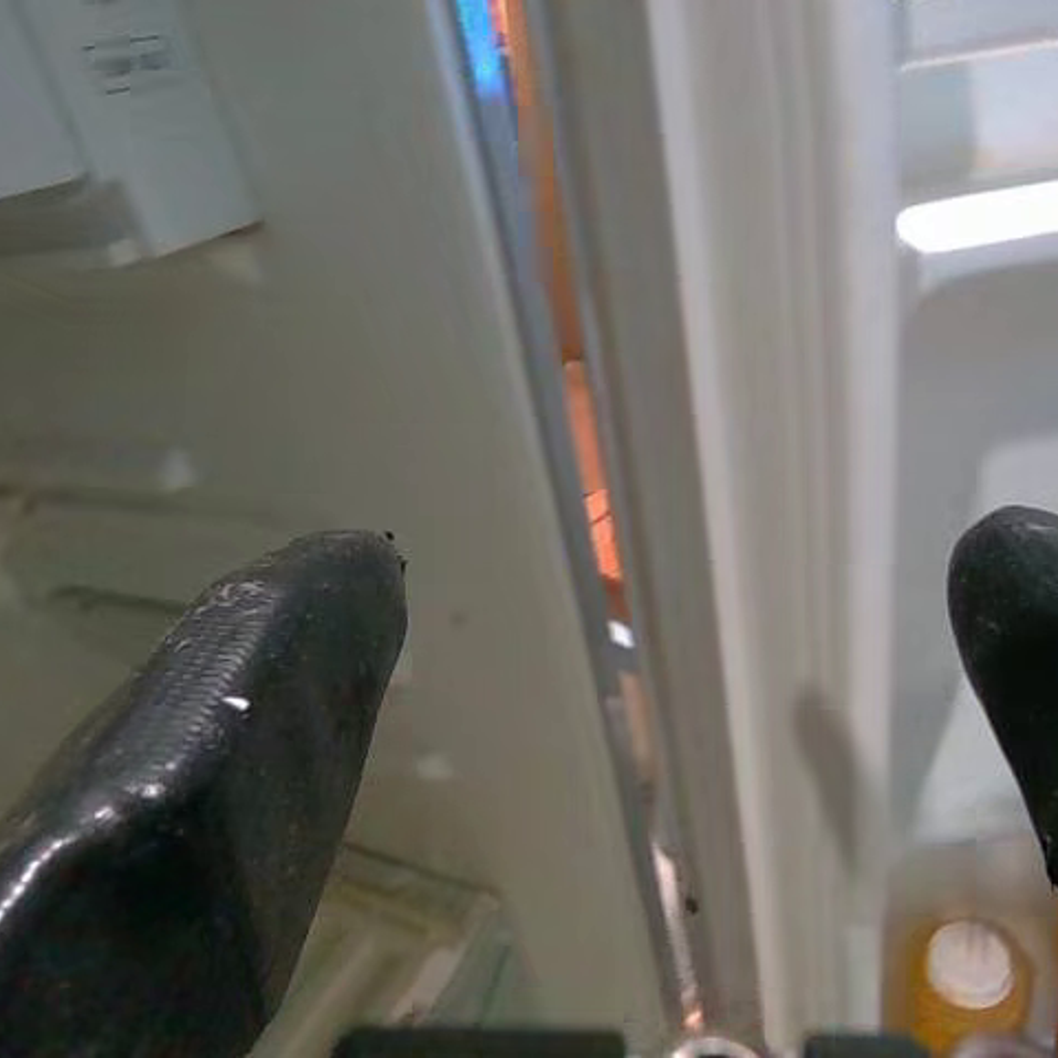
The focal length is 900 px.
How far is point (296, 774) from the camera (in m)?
0.073
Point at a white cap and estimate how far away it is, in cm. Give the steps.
Position in the image: (968, 968)
Edges: (926, 964), (1012, 964)
Apparent size = 1012 − 926 = 86 px
True size ≈ 4.1 cm
Distance = focal length × true size ÷ apparent size = 900 × 4.1 ÷ 86 = 42.9 cm
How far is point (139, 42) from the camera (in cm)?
25.3
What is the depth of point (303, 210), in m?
0.274
